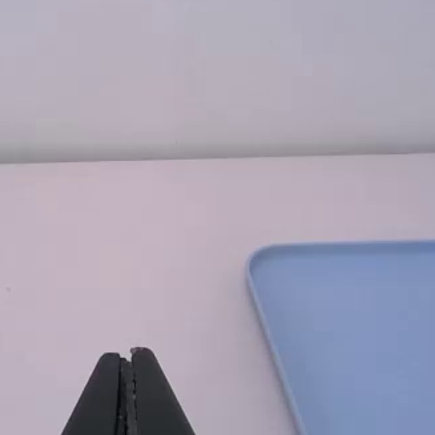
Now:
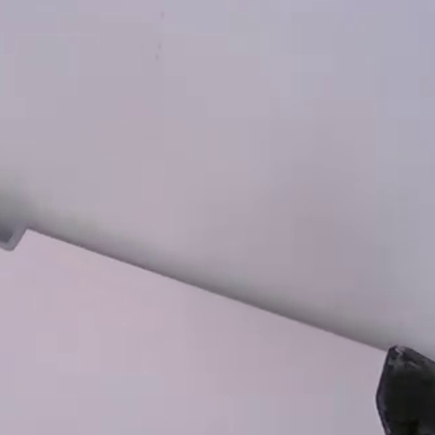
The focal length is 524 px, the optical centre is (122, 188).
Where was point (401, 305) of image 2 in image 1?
[223, 114]
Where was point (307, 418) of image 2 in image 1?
[177, 200]
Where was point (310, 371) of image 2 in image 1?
[174, 179]
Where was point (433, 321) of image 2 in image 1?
[250, 119]
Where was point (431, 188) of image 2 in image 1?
[194, 2]
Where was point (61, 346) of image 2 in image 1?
out of view
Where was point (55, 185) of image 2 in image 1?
out of view
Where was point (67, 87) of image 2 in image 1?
out of view
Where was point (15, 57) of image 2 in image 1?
out of view
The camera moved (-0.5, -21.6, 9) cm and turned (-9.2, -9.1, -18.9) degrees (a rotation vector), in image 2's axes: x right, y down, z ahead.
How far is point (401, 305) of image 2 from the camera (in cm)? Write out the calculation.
In image 1: (223, 114)
Lens distortion: small
Corrected for the turn = (223, 114) rotated by (9.2, 9.1, 18.9) degrees = (351, 76)
Shift in y = 76 - 305 = -229 px
Pixels from centre = 76 - 188 = -112 px
Depth = (focal length · move down - pixels from centre · move ahead) / shift = (524 · (-21.6) - (-112) · 9) / (-229) = (-11318.4 - (-1008)) / (-229) = -10310.4 / (-229) = 45.0 cm
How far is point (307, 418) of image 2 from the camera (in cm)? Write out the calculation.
In image 1: (177, 200)
Lens distortion: small
Corrected for the turn = (177, 200) rotated by (9.2, 9.1, 18.9) degrees = (269, 148)
Shift in y = 148 - 418 = -270 px
Pixels from centre = 148 - 188 = -40 px
Depth = (focal length · move down - pixels from centre · move ahead) / shift = (524 · (-21.6) - (-40) · 9) / (-270) = (-11318.4 - (-360)) / (-270) = -10958.4 / (-270) = 40.6 cm
